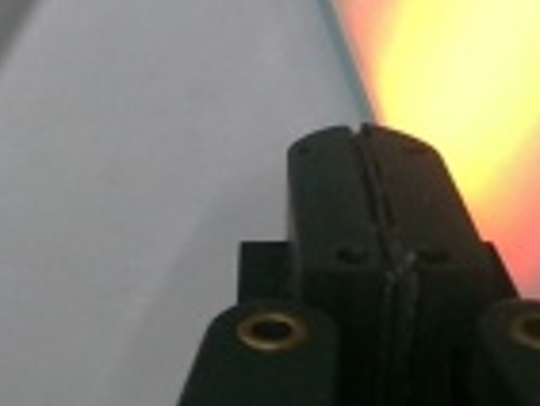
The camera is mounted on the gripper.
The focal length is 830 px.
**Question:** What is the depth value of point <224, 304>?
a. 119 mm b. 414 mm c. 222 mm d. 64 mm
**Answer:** a

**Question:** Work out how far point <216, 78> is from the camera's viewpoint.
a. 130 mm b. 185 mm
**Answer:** a

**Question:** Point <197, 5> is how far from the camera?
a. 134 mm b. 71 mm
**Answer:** a

